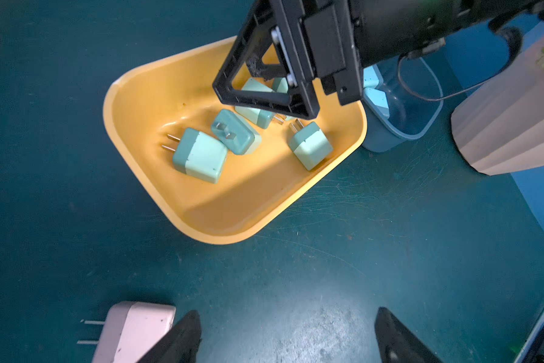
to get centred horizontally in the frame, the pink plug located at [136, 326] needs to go right.
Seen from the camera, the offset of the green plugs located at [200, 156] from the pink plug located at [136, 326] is 3 centimetres to the right, 13 centimetres up and 4 centimetres forward.
